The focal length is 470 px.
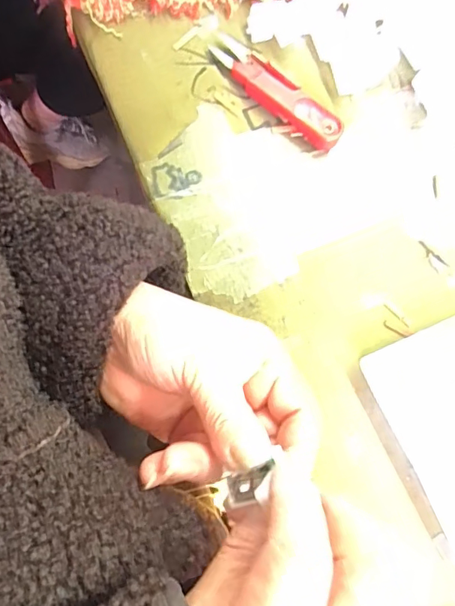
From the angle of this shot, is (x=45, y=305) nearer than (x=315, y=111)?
Yes

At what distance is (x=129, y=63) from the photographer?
0.34 metres

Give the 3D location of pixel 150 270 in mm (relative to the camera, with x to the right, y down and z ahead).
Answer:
(-38, -15, 231)

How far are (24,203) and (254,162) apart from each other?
0.517 ft

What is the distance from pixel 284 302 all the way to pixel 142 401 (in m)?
0.12

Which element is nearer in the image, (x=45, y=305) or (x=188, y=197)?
(x=45, y=305)

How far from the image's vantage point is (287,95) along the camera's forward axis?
32.9 cm

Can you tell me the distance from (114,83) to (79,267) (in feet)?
0.62

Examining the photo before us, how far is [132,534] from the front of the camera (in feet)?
0.53

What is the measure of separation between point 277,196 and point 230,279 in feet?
0.21

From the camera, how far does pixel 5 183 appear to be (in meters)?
0.23

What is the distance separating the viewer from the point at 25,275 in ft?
0.68

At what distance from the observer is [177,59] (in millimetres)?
340

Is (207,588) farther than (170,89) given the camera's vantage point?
No

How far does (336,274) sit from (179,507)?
7.25 inches

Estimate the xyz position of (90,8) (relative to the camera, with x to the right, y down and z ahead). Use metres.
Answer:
(-0.093, -0.193, 0.330)

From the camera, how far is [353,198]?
32.6 cm

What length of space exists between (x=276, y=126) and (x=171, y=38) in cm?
9.7

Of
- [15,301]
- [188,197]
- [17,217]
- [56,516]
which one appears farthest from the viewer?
[188,197]

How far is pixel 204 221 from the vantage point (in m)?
0.31

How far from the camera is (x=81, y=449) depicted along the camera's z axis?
0.605ft

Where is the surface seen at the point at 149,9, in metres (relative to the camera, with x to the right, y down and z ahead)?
(-0.056, -0.198, 0.345)

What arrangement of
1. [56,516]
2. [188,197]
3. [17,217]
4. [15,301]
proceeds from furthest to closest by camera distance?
[188,197], [17,217], [15,301], [56,516]
